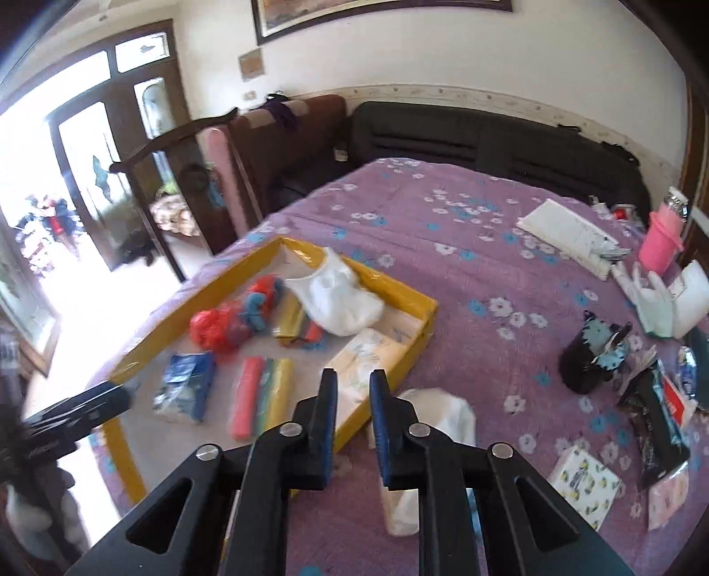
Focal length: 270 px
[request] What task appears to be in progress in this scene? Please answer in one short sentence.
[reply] Small items appear to be being sorted between the table and a shallow box.
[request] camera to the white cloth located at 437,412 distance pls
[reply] 16.9 centimeters
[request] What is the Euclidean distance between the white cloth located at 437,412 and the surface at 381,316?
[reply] 12.9 centimeters
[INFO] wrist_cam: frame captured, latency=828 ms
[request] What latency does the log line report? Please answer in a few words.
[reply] 828 ms
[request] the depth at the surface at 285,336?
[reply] 25.8 centimeters
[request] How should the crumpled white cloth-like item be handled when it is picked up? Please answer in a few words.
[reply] Pinch a raised fold gently.
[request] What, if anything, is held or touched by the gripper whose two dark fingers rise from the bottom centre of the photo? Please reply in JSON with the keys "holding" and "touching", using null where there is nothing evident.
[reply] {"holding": null, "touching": null}
